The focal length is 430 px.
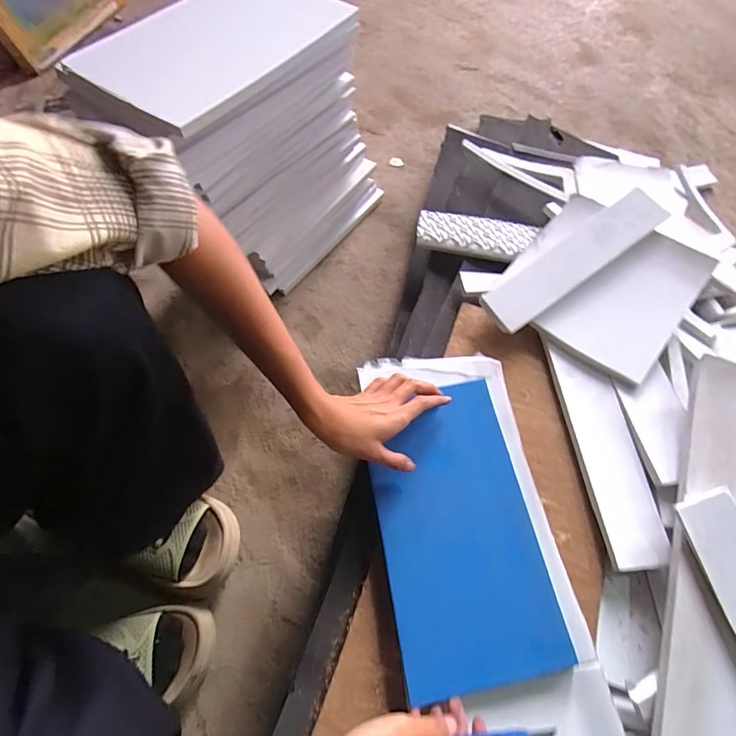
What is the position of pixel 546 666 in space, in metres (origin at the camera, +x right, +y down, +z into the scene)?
(0.157, 0.262, 0.370)

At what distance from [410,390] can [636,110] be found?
1.027 m

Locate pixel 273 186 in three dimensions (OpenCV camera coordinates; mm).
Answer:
(-125, -243, 576)

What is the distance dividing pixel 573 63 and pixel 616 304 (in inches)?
37.78

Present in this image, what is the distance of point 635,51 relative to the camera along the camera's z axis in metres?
1.072

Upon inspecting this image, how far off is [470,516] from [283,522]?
24.8cm

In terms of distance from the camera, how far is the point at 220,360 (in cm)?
64.9

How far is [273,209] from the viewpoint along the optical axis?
0.599 m

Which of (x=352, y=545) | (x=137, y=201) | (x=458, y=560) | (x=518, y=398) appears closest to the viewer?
(x=137, y=201)

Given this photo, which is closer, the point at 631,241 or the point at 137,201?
the point at 137,201

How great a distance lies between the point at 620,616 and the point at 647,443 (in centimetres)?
18.2

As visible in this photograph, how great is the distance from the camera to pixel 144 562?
18.84 inches

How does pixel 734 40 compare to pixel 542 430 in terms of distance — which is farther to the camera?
pixel 734 40

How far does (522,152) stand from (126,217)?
28.15 inches

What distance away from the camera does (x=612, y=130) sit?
919 millimetres

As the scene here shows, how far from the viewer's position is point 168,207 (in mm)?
275

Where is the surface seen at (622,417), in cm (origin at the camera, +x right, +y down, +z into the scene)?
(29.9, 5.8, 48.4)

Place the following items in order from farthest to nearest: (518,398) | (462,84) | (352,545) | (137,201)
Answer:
(462,84) > (518,398) > (352,545) > (137,201)

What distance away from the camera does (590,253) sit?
1.797 ft

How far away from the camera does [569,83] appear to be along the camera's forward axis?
3.305ft

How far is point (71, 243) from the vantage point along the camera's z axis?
23.3 cm

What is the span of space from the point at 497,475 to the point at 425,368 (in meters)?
0.150
